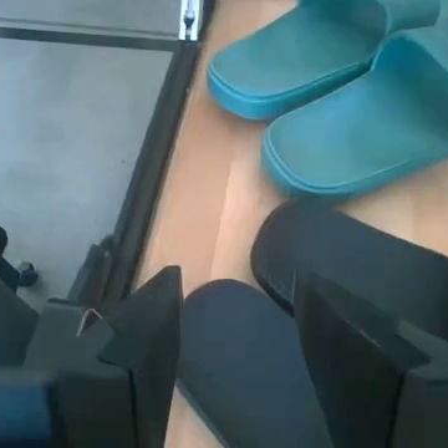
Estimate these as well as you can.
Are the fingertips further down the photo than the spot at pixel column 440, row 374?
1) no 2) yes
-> 1)
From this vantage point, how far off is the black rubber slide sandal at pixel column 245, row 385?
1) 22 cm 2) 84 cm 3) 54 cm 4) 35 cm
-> 1)
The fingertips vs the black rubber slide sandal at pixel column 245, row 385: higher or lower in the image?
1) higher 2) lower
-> 1)
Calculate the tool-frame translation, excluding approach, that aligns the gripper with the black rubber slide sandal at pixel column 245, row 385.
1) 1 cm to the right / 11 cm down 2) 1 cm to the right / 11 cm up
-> 1)
